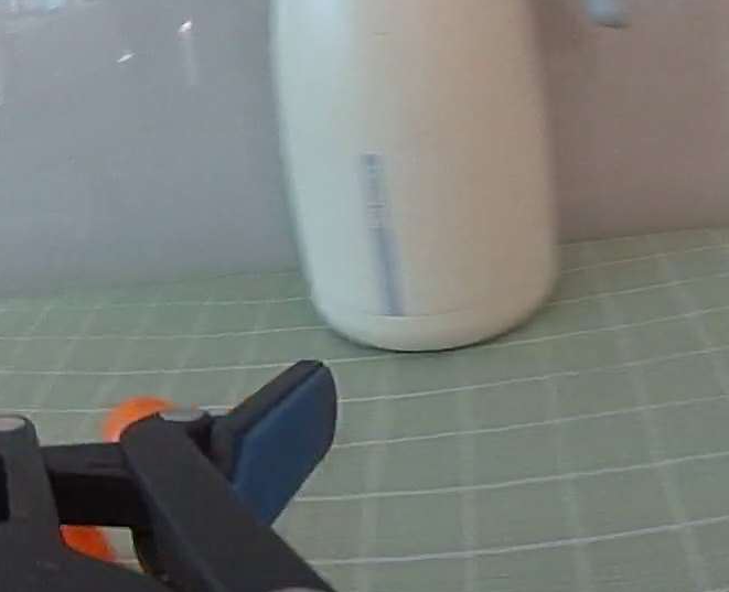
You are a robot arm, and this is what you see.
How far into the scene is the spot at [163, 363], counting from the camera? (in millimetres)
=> 431
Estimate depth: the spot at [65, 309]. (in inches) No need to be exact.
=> 20
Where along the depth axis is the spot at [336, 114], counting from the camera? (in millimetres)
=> 358
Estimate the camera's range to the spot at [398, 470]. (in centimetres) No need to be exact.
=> 32
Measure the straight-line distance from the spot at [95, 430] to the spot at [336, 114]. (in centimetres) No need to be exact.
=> 19
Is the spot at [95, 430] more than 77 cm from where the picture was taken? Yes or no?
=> No
